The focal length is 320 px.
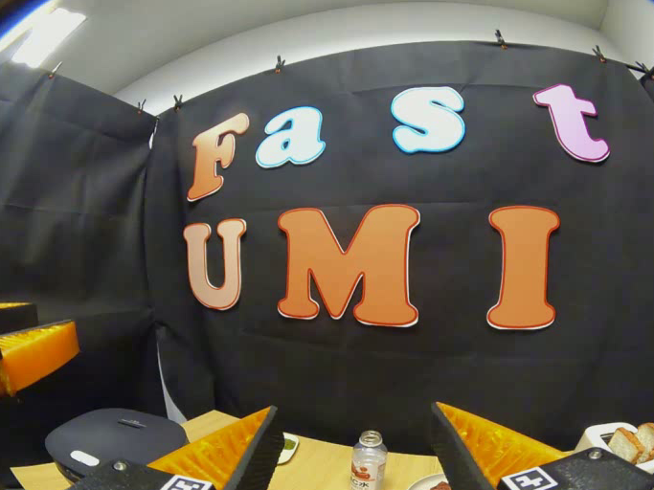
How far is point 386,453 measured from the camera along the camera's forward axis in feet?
1.35

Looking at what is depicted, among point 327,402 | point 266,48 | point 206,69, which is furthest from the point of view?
point 206,69

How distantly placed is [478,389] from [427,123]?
0.75 m

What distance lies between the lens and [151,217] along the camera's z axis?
1075 mm

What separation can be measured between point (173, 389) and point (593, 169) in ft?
5.29

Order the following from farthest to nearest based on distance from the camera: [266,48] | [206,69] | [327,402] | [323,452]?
[206,69] → [266,48] → [327,402] → [323,452]

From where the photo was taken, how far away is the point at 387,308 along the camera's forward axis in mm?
692

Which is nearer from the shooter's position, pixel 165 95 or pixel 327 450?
pixel 327 450

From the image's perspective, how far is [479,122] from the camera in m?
0.65

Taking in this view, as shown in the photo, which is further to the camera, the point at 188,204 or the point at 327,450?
the point at 188,204

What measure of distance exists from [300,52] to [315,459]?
145.1cm

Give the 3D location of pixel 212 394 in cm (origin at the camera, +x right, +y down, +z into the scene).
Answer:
(-42.3, 59.1, 91.9)

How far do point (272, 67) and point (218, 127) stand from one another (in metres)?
0.33

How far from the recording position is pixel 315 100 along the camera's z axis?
0.84 meters

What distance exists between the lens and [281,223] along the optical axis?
0.83 m

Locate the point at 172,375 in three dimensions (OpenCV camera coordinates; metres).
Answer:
(-0.625, 0.565, 1.003)

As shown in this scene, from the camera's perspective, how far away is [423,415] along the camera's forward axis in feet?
2.02

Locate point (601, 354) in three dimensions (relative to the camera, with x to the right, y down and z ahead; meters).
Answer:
(0.631, 0.268, 0.447)

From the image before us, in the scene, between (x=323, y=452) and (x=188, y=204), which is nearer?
(x=323, y=452)

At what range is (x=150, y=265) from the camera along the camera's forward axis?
1.07 m

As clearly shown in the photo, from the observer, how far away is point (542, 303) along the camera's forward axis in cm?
54.3

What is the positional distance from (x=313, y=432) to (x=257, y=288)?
51.0cm

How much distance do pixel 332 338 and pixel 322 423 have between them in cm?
30.2
